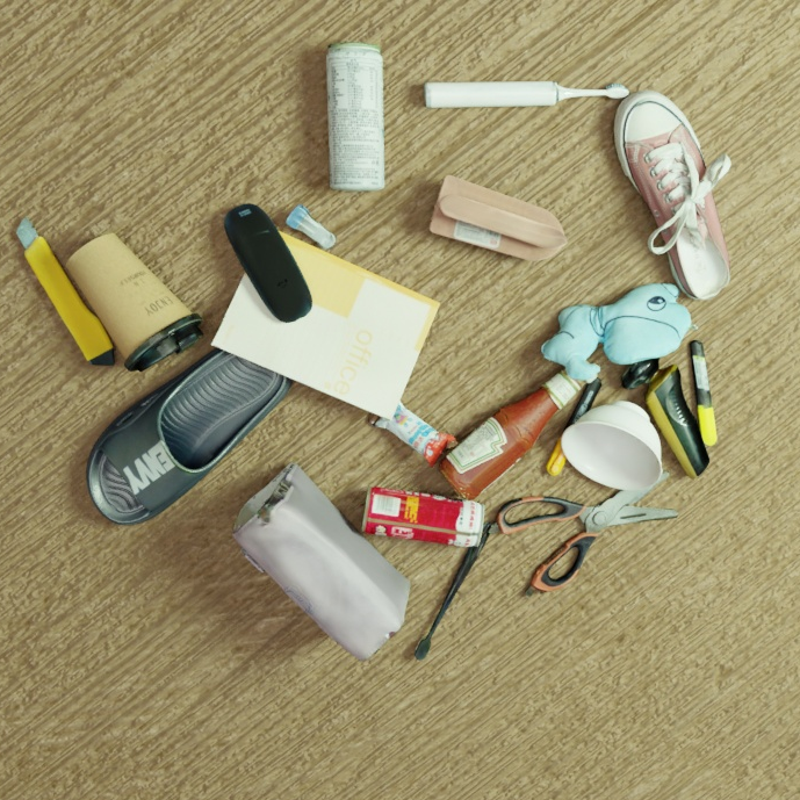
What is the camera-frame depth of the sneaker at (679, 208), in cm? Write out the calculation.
Opposite edges: (643, 90), (716, 296)
Physical span across the view ≈ 23.7 cm
Span in pixels = sqrt((716 - 643)^2 + (296 - 90)^2) = 219 px
Focal length ≈ 1070 px
Distance = focal length * physical span / span in pixels = 1070 * 23.7 / 219 = 115.8 cm
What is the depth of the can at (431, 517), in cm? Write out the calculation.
Opposite edges: (364, 509), (484, 526)
Physical span across the view ≈ 13.6 cm
Span in pixels = sqrt((484 - 364)^2 + (526 - 509)^2) = 121 px
Distance = focal length * physical span / span in pixels = 1070 * 13.6 / 121 = 120.3 cm
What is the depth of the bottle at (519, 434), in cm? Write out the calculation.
Opposite edges: (450, 485), (569, 377)
Physical span across the view ≈ 18.0 cm
Span in pixels = sqrt((569 - 450)^2 + (485 - 377)^2) = 161 px
Distance = focal length * physical span / span in pixels = 1070 * 18.0 / 161 = 119.6 cm
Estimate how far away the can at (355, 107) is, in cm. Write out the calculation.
Opposite edges: (354, 42), (356, 191)
Physical span across the view ≈ 15.6 cm
Span in pixels = sqrt((356 - 354)^2 + (191 - 42)^2) = 149 px
Distance = focal length * physical span / span in pixels = 1070 * 15.6 / 149 = 112.0 cm
